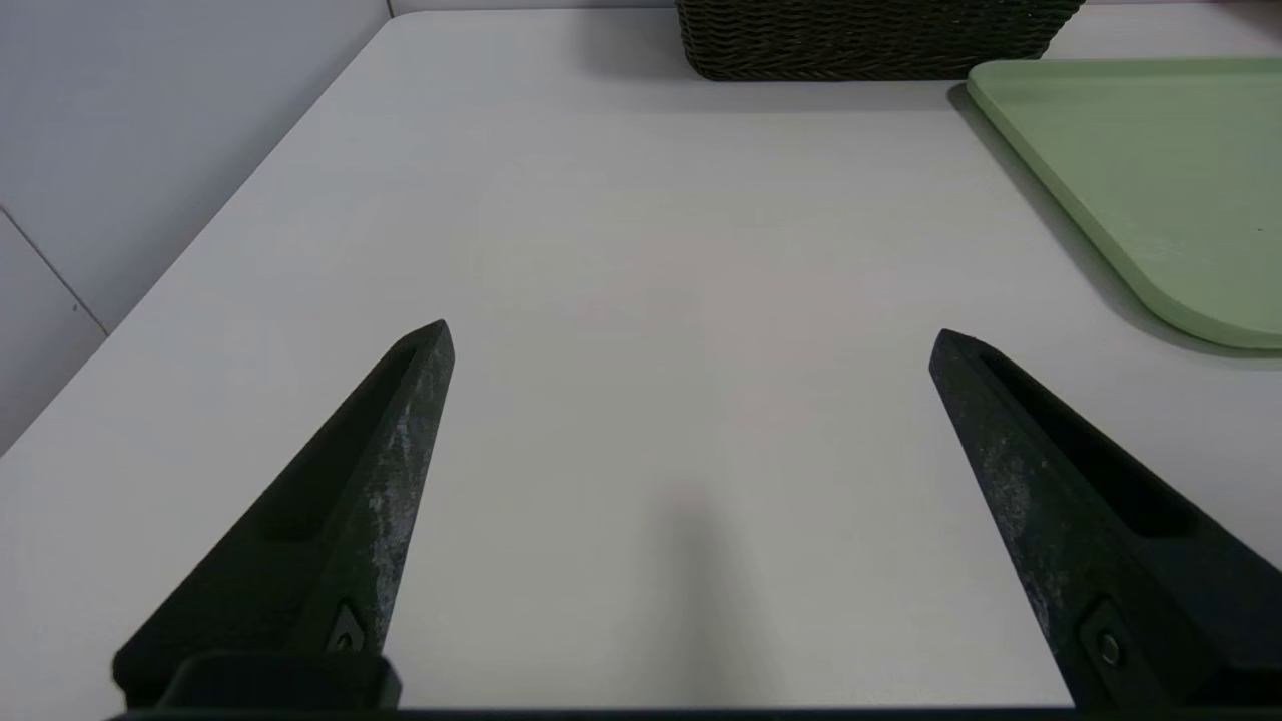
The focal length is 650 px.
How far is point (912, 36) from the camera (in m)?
0.410
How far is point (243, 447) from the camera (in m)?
0.226
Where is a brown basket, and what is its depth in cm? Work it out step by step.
Pixel: (754, 38)
Opposite edges: (683, 40), (1050, 40)
Span in pixels = 1050 - 683 = 367 px
True span ~ 23.8 cm
Depth = focal length * true span / span in pixels = 650 * 23.8 / 367 = 42.2 cm
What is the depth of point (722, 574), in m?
0.188
